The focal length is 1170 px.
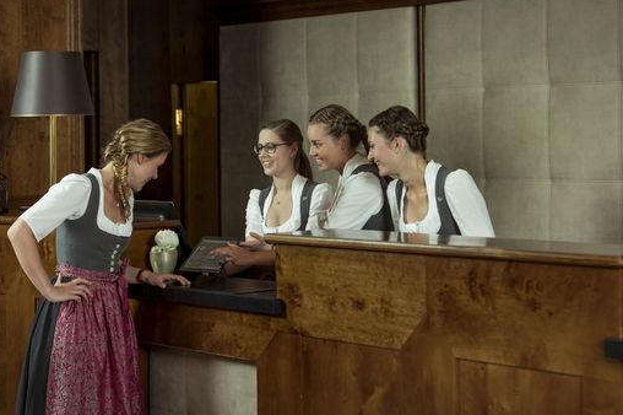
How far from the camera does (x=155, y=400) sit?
4.41m

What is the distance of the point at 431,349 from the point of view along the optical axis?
3298 millimetres

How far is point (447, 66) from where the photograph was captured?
6.16 metres

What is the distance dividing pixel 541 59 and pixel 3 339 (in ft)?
9.37

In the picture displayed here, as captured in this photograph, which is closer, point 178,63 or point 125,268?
point 125,268

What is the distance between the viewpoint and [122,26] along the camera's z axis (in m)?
9.02

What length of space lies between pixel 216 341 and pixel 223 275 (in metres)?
0.48

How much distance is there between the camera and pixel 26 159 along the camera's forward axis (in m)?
6.14

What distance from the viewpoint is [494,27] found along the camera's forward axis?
19.4 feet

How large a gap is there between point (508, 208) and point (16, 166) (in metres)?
2.55

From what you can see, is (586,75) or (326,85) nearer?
(586,75)

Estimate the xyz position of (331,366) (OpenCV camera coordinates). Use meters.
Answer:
(0.06, 0.49, 3.61)

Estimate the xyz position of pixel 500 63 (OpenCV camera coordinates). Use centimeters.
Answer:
(96, -73, 589)

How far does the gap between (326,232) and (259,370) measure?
0.52 metres

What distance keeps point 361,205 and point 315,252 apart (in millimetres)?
945

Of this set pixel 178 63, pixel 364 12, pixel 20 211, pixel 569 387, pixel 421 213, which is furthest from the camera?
pixel 178 63

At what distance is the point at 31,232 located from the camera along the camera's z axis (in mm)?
3792

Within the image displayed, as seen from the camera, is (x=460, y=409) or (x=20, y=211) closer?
(x=460, y=409)

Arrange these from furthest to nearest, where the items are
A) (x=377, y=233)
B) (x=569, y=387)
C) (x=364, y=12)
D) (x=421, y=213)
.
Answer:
(x=364, y=12)
(x=421, y=213)
(x=377, y=233)
(x=569, y=387)

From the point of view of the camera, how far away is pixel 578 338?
2.93 metres

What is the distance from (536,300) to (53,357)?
1.79 m

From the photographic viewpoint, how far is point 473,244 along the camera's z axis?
10.5ft

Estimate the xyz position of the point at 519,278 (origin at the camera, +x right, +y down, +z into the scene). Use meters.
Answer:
(0.54, 0.18, 3.04)
